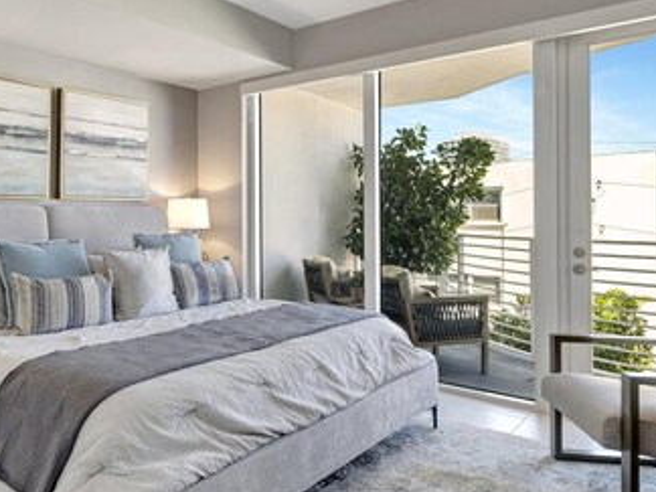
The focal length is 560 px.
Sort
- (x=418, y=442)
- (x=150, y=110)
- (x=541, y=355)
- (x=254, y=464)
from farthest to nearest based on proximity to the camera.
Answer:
(x=150, y=110) → (x=541, y=355) → (x=418, y=442) → (x=254, y=464)

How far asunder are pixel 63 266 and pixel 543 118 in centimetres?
303

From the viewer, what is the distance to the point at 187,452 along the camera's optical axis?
1.81 meters

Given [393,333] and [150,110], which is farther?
[150,110]

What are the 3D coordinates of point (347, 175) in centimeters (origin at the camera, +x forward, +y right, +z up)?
(457, 13, 57)

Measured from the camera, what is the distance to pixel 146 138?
4600mm

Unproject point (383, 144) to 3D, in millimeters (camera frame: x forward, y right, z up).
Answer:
(4383, 397, 777)

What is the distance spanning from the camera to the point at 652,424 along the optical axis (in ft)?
7.83

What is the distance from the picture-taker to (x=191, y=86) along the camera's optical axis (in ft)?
16.3

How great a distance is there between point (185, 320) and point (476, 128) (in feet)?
7.83

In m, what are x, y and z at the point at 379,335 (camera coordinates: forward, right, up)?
(3.08, 0.25, -0.47)

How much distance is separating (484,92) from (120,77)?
280 centimetres

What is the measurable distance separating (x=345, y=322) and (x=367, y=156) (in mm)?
1714

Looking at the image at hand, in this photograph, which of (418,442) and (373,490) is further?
(418,442)

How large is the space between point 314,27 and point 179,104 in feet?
4.63

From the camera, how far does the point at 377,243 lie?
4.37 meters

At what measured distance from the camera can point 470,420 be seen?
3607 mm

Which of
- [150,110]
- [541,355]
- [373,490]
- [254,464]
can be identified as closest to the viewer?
[254,464]

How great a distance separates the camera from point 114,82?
4345 mm

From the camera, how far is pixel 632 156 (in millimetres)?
3528

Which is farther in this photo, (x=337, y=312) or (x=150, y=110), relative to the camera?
(x=150, y=110)

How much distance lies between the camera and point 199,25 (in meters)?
3.67

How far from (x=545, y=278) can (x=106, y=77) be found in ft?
11.5
